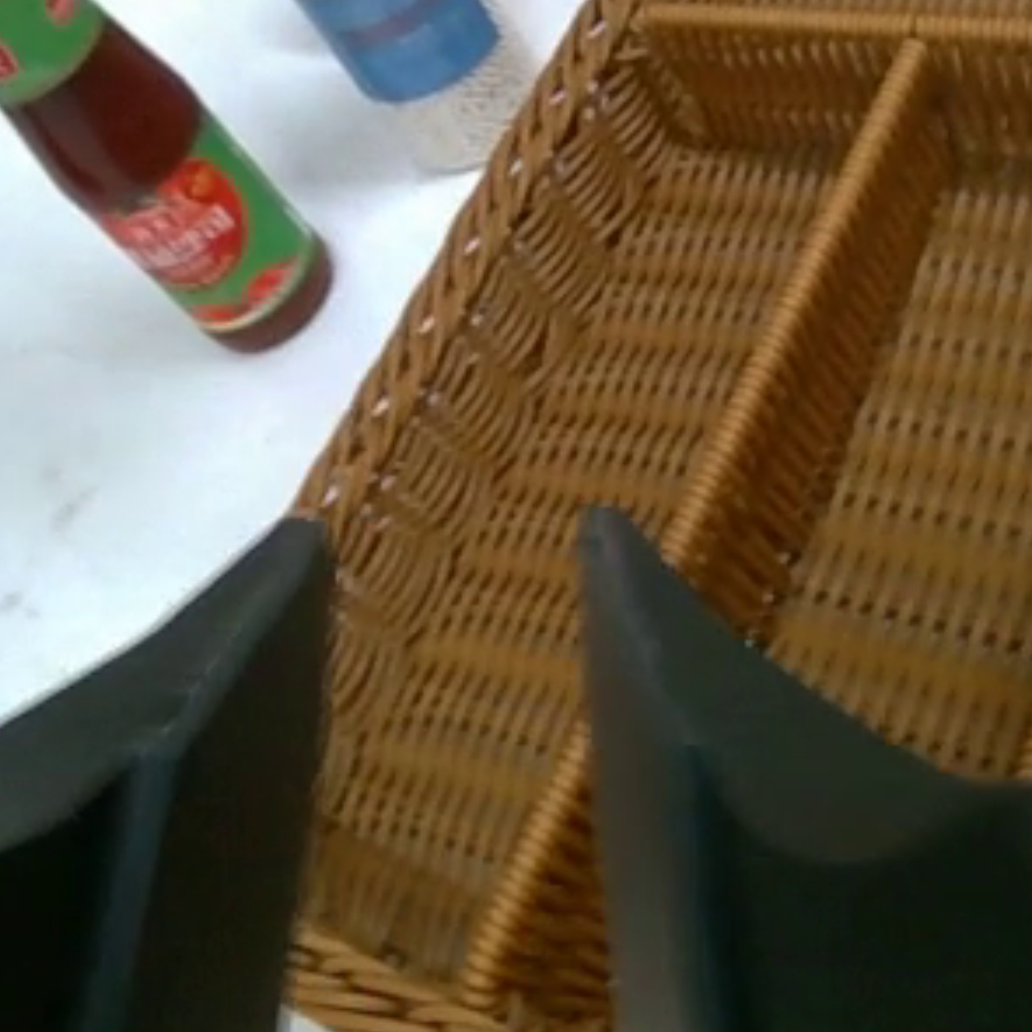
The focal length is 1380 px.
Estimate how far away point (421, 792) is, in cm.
35.1
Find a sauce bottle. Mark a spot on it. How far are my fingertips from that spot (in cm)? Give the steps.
Where the fingertips would meet: at (452, 543), depth ≈ 14.9 cm
Sauce bottle: at (110, 117), depth ≈ 41.0 cm
Forward = object depth − fingertip depth = 41.0 − 14.9 = 26.1 cm
Right of the fingertips ≈ -11.1 cm
Down from the fingertips ≈ -9.3 cm
Distance = √(forward² + right² + down²) = √(26.1² + (-11.1)² + (-9.3)²) = 29.8 cm
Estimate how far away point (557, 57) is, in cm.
40.7
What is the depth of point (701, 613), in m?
0.11
